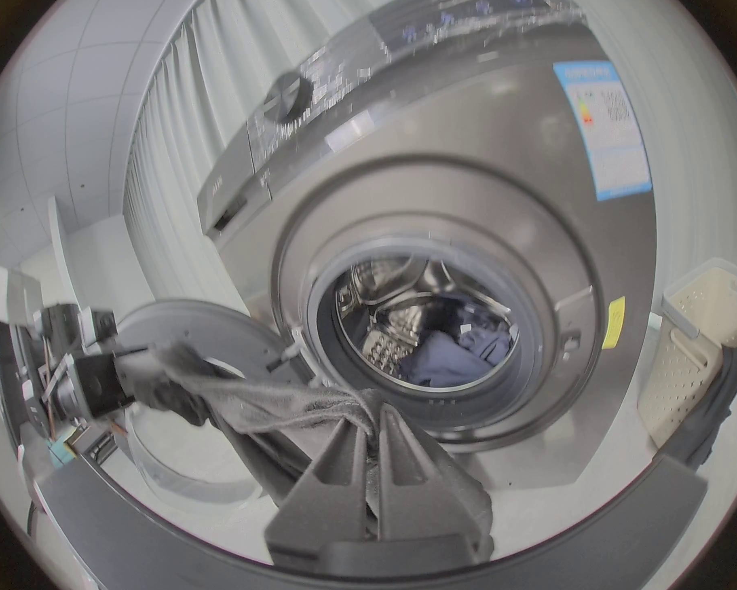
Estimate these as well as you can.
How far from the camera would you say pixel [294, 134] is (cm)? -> 17.4 cm
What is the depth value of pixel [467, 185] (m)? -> 0.152 m
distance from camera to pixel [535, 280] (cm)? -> 16.3 cm
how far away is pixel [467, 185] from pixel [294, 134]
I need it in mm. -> 175 mm
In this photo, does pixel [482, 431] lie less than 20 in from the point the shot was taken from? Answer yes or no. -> Yes
